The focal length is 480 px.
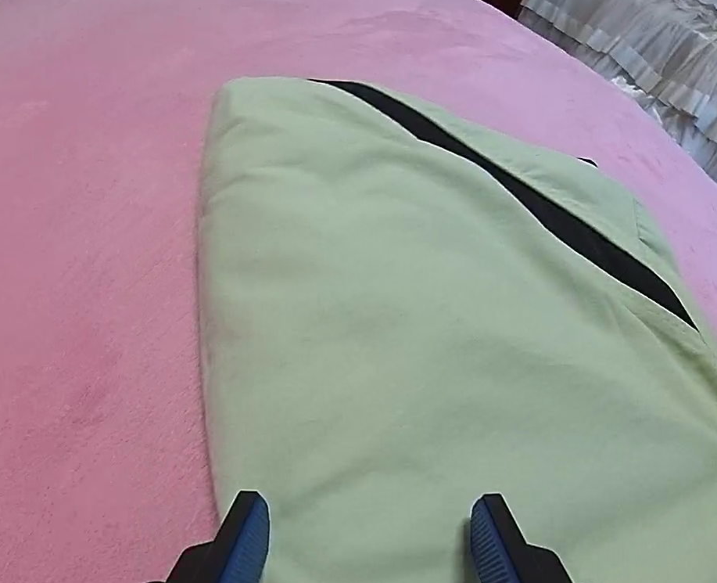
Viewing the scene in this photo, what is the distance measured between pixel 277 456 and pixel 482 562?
0.215 ft

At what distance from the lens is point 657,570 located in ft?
0.42

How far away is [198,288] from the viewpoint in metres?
0.19

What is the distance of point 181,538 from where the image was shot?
0.12 metres

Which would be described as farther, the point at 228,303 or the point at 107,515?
the point at 228,303

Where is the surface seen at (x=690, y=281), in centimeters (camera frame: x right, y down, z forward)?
(25.9, -2.1, 31.3)

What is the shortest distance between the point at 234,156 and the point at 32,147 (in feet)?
0.60

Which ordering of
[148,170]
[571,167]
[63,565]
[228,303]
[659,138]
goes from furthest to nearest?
1. [659,138]
2. [571,167]
3. [148,170]
4. [228,303]
5. [63,565]

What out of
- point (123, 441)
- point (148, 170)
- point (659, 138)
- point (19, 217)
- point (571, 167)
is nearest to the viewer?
point (123, 441)

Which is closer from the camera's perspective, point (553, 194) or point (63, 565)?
point (63, 565)

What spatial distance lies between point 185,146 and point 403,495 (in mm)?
256

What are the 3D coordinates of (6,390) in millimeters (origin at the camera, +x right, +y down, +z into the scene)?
(-135, 31, 145)

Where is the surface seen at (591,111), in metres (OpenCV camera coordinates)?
(0.296, -0.248, 0.545)

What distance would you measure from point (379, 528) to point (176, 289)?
0.433 ft

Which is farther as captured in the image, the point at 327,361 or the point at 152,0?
the point at 152,0

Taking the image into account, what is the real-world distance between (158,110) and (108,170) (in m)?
0.12

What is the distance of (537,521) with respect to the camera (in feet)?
0.43

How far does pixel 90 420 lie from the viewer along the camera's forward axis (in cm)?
14.6

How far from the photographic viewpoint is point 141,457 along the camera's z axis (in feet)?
0.46

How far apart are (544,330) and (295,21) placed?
1.907ft

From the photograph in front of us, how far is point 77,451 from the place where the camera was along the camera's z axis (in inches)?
5.37

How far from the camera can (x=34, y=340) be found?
16.3 centimetres

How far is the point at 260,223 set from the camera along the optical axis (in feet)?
0.65
